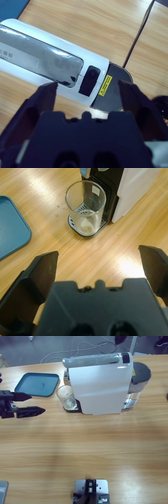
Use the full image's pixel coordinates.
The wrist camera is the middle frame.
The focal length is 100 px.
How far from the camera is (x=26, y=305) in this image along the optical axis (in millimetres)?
76

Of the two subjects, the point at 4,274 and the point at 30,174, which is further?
the point at 30,174

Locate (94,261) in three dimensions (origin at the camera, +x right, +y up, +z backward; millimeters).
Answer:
(27, -24, -268)

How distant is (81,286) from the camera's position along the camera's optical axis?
251 mm

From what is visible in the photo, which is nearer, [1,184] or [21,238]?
[21,238]

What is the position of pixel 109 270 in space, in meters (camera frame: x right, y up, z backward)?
(0.065, -0.047, -0.259)

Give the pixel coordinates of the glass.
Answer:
(85, 210)

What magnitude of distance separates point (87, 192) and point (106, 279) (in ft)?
0.653

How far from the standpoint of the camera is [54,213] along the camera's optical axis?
0.311m

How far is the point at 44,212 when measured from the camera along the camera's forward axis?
12.32 inches

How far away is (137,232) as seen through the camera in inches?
11.27

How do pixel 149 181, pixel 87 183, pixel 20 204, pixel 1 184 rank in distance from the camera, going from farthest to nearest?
pixel 1 184 > pixel 20 204 > pixel 149 181 > pixel 87 183

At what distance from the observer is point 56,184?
0.341 m

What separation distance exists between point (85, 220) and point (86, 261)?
10.8 centimetres

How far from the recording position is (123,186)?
17.4 cm

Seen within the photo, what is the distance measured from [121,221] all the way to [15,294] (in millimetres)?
300

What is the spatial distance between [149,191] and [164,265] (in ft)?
1.194

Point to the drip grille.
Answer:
(73, 226)

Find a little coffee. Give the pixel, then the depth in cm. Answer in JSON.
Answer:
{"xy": [86, 224], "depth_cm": 21.3}

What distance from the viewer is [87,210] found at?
26.7 centimetres
